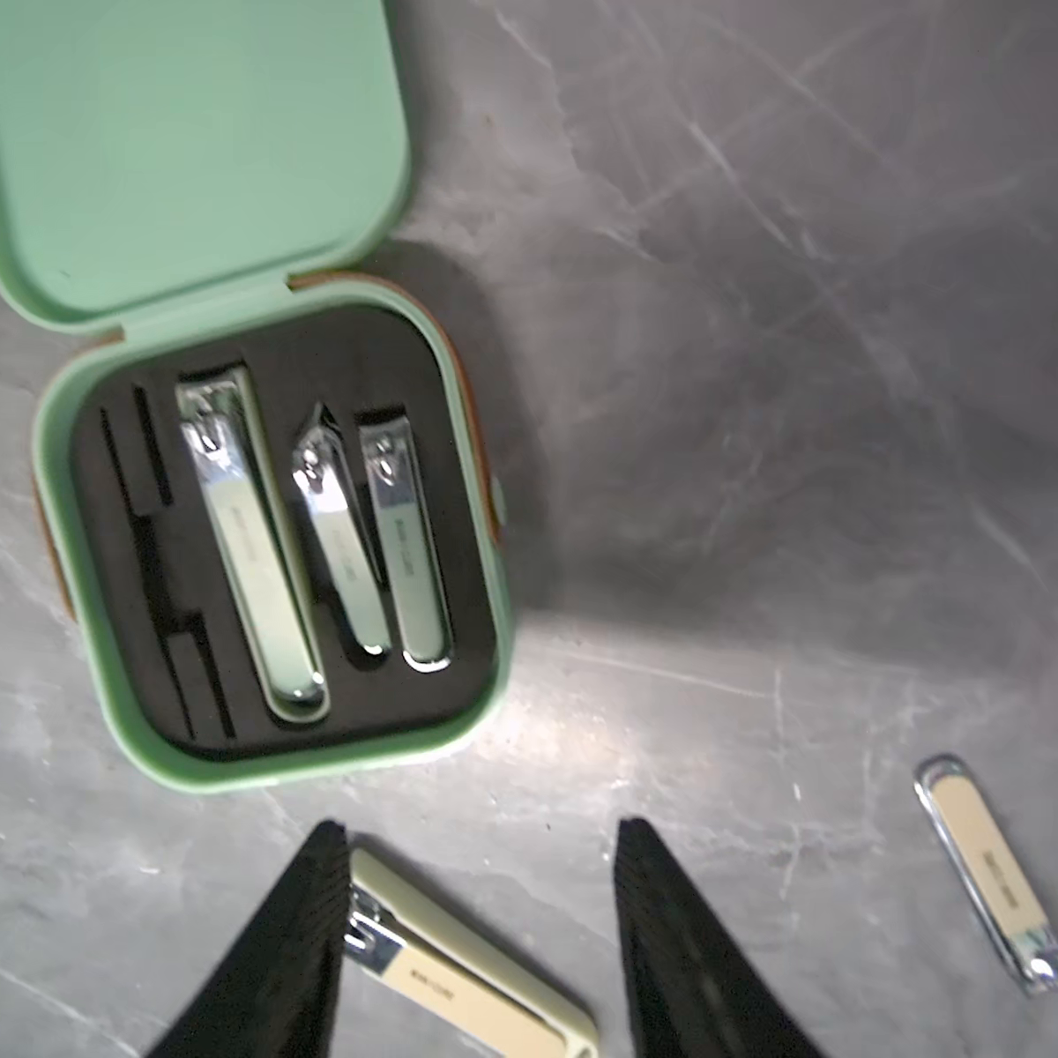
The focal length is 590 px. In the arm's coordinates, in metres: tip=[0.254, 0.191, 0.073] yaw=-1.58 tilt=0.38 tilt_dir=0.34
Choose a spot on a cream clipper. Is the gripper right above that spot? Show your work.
Cream clipper: pixel (463, 966)
Spot straight below the gripper: (482, 714)
Error right in the image ≈ -0.005 m
Error up in the image ≈ -0.070 m
Image right, in the arm's axes = (cos(yaw), sin(yaw)) = (cos(-1.58), sin(-1.58)) = (-0.009, -1.000)
Image up, in the arm's axes = (-sin(yaw), cos(yaw)) = (1.000, -0.009)
Move = error right × image right + error up × image up = -0.005 × (-0.009, -1.000) + (-0.070) × (1.000, -0.009) = (-0.070, 0.006) m
Goal = tip + move = (0.254, 0.191) + (-0.070, 0.006) = (0.184, 0.197) m
Distance to move = √((-0.070)² + 0.006²) = 0.070 m
Lined up (within 0.02 m)? 0.070 ≥ 0.02, so no
